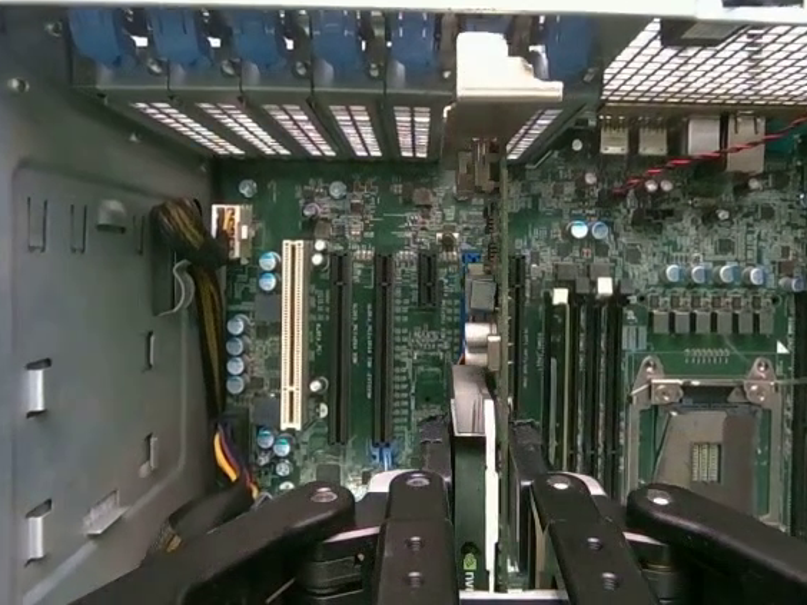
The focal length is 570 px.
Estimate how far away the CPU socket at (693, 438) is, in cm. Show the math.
Actual size ≈ 7.8 cm
Edge pixels: (626, 437), (782, 440)
Size in pixels = √((782 - 626)² + (440 - 437)²) = 156 px
Distance = focal length · actual size / size in pixels = 570 · 7.8 / 156 = 28.5 cm
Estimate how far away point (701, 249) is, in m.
0.27
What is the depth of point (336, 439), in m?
0.26
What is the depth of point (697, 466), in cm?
27.1
